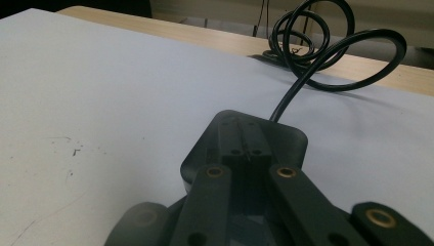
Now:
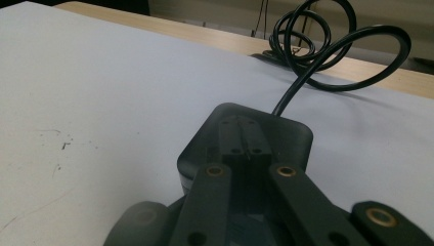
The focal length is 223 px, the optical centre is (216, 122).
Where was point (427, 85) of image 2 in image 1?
[428, 81]
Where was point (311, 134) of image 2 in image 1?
[306, 139]
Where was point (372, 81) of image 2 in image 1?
[370, 81]
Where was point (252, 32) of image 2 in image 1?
[254, 27]
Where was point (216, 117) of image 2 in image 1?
[216, 125]
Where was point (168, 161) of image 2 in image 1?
[172, 165]
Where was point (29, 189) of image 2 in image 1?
[44, 194]
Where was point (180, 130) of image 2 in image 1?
[183, 134]
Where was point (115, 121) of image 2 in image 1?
[121, 127]
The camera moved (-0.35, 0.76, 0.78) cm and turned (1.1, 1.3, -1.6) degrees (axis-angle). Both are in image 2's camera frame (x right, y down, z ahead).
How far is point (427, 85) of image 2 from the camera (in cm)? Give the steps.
Match in image 1: (428, 81)
Lens distortion: small
With the camera's turn undone = (428, 81) rotated by (-1.1, -1.3, 1.6) degrees = (419, 92)
Disparity in x = 419 - 427 = -8 px, too small to triangulate
Depth: about 27.3 cm
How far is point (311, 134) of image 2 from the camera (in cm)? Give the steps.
Match in image 1: (306, 139)
Lens distortion: small
With the camera's turn undone = (306, 139) rotated by (-1.1, -1.3, 1.6) degrees = (300, 146)
Disparity in y = 146 - 134 = 12 px
Pixels from centre = 146 - 122 = 24 px
Depth = (focal length * move down - pixels from centre * move ahead) / disparity = (223 * 0.76 - 24 * 0.78) / 12 = (169.48 - 18.72) / 12 = 150.76 / 12 = 12.6 cm
